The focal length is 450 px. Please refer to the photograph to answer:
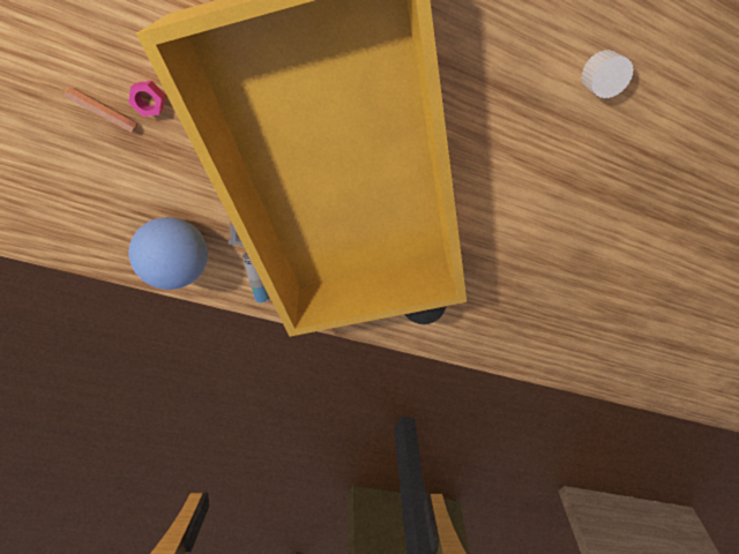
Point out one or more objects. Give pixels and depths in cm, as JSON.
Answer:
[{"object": "ball", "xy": [168, 253], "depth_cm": 32.6}, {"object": "battery", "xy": [255, 281], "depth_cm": 39.2}, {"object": "bin", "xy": [322, 149], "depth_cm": 33.0}, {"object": "nut", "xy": [141, 104], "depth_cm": 30.2}, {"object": "cap", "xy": [606, 73], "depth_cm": 29.2}]

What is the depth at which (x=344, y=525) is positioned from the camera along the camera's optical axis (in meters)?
2.408

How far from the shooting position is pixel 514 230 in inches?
15.25

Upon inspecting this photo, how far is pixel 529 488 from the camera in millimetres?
2227

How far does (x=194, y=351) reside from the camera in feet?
4.852

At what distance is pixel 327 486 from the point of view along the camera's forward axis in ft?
6.945

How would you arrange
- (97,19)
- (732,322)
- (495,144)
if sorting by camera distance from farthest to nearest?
1. (732,322)
2. (495,144)
3. (97,19)

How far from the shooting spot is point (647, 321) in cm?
46.9

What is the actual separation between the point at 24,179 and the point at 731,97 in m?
0.524

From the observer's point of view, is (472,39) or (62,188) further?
(62,188)

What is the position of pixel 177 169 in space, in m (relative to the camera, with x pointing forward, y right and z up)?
(0.338, -0.145, 0.082)

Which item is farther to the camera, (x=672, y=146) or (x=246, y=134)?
(x=672, y=146)

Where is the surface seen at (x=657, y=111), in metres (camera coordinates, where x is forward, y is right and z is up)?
(0.326, 0.210, 0.121)

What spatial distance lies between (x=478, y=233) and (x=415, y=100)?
0.430 feet

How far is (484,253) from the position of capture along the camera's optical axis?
0.402 meters

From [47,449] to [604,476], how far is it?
8.161ft

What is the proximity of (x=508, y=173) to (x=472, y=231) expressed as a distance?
2.27 inches

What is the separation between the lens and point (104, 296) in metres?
1.310
